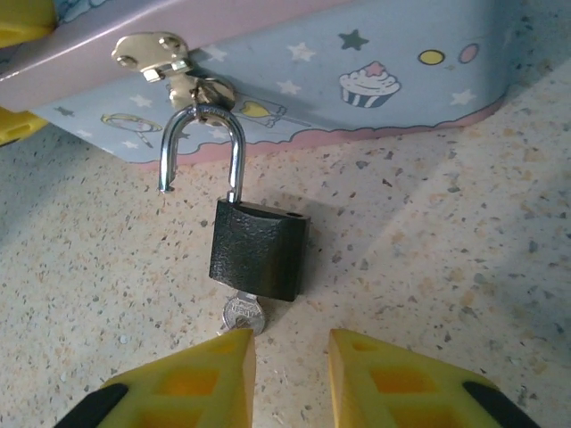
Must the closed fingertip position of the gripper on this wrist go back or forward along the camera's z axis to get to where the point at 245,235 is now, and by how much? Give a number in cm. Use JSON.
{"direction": "forward", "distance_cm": 1.8}

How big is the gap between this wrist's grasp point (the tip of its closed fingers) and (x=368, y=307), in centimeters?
2.9

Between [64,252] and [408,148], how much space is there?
0.609 feet

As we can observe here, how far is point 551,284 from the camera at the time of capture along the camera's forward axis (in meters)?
0.089

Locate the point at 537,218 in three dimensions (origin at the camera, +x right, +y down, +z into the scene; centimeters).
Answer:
(6.9, 0.0, 9.5)

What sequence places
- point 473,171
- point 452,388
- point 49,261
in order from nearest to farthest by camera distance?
point 452,388 → point 473,171 → point 49,261

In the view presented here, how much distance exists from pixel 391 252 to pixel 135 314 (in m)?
0.113

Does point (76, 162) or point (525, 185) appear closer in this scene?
point (525, 185)

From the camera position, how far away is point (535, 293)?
0.090 meters

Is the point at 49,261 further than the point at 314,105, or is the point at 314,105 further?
the point at 49,261

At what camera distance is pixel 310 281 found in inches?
4.71

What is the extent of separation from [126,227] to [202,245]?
0.052 meters

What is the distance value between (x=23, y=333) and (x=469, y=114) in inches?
9.26

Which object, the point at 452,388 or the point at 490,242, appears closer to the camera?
the point at 452,388

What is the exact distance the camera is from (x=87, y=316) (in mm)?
168

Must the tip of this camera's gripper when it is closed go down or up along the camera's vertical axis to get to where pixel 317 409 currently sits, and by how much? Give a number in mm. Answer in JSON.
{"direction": "down", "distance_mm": 24}

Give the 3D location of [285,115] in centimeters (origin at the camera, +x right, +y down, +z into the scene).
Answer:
(-0.1, -3.4, 11.8)

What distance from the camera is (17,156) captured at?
0.845ft

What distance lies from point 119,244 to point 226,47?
12.1cm

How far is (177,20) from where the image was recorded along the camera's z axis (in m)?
0.080

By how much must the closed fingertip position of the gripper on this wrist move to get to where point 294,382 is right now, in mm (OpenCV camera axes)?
(1, 18, 19)

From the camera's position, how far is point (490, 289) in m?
0.095

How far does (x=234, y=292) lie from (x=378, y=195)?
0.211 feet

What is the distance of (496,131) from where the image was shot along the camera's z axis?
0.106m

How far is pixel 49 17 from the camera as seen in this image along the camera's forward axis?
9.7 centimetres

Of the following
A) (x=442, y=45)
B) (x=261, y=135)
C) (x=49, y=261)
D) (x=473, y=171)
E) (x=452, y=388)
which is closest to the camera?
(x=452, y=388)

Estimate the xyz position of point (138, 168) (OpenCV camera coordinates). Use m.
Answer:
(-0.078, -0.026, 0.183)
